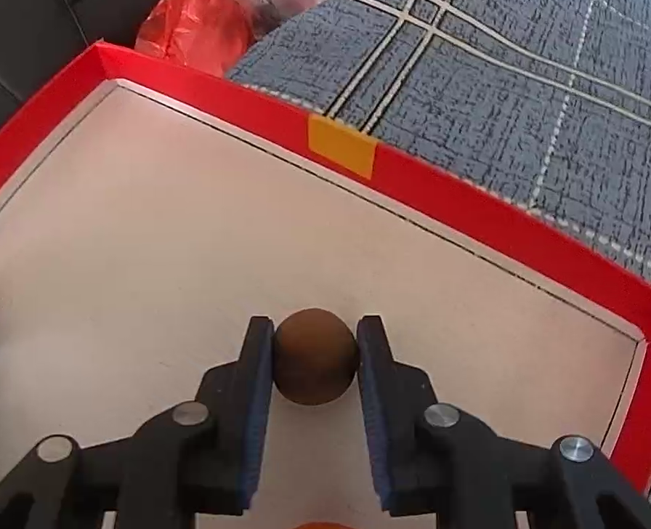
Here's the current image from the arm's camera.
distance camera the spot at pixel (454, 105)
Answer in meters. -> It's roughly 0.175 m from the lens.
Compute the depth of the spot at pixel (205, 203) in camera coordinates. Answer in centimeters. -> I'd say 15.6 cm.
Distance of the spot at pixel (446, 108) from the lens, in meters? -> 0.174 m, roughly.
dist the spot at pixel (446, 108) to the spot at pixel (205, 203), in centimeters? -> Best guess: 10.5 cm.
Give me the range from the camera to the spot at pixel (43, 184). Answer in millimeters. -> That's 167 mm.
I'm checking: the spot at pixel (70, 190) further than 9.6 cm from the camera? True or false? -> true
